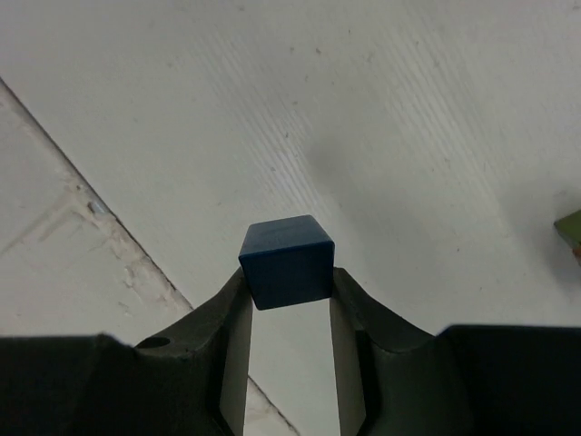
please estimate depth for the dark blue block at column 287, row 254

Approximately 126 millimeters

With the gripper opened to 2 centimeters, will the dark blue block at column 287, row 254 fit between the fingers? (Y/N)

N

